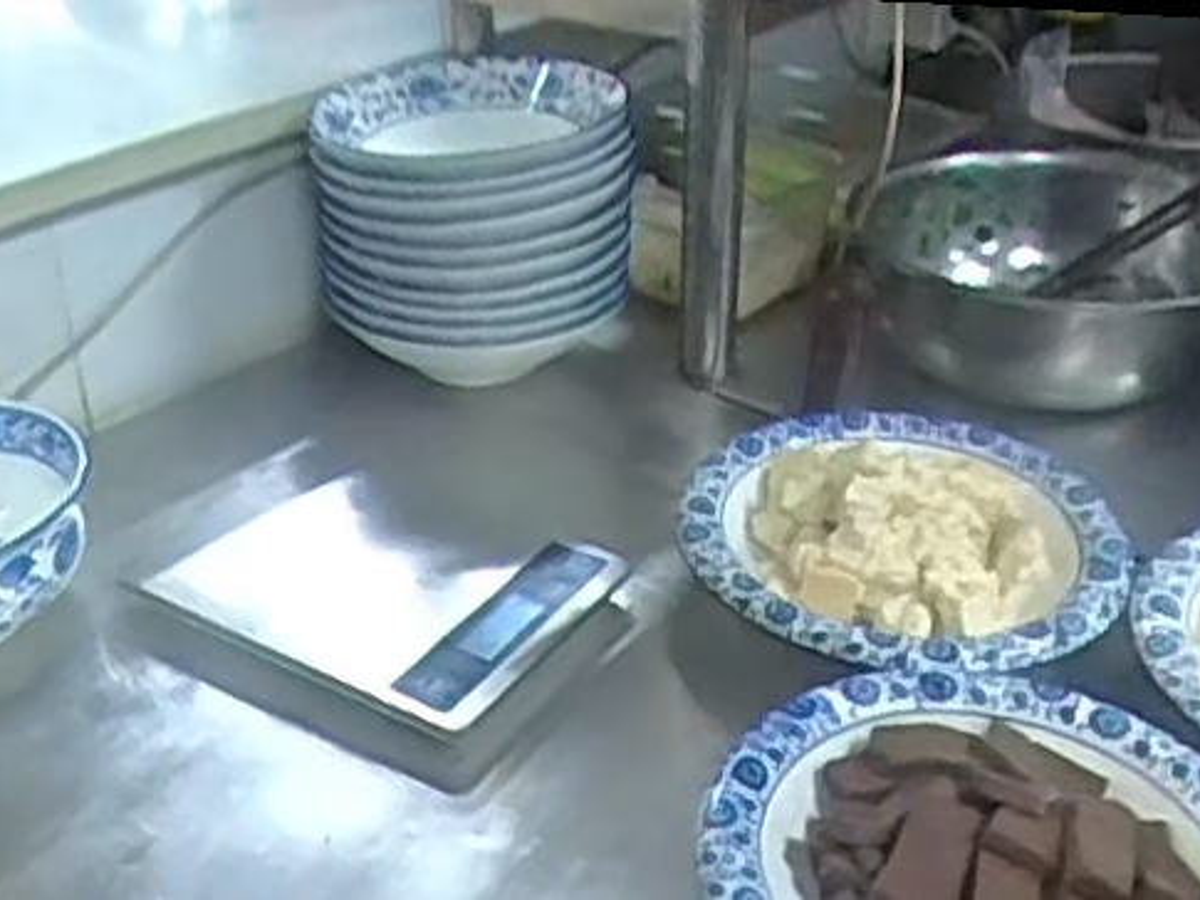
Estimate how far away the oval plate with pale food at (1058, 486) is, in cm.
75.6
